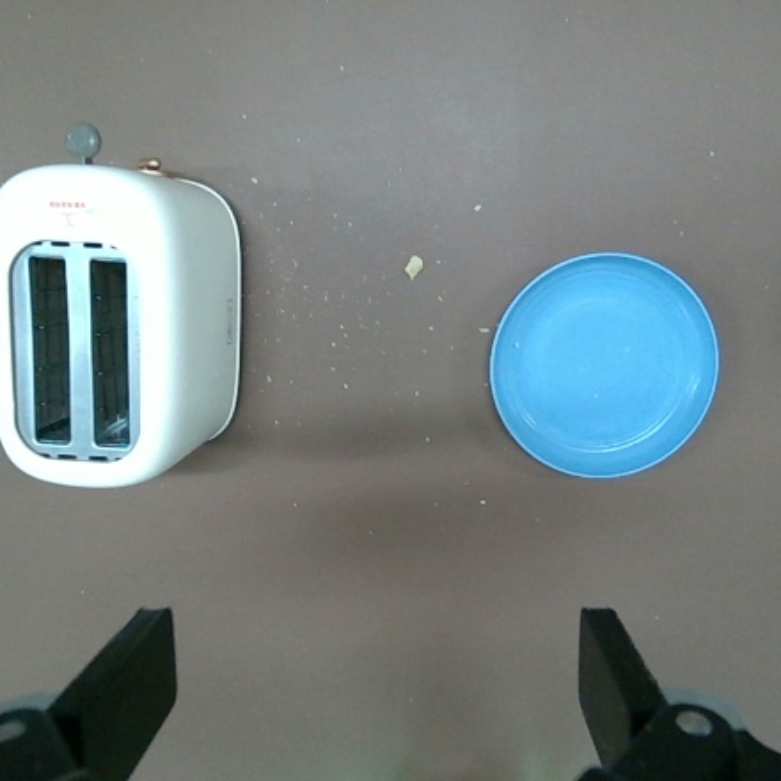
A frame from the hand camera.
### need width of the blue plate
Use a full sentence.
The real-world width of the blue plate is close to 19.7 centimeters.

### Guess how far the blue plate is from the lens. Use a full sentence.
Relative to the camera, the blue plate sits at a depth of 61.3 centimeters.

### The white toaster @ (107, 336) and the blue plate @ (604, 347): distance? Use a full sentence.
The segment joining the white toaster @ (107, 336) and the blue plate @ (604, 347) has a length of 40.5 centimeters.

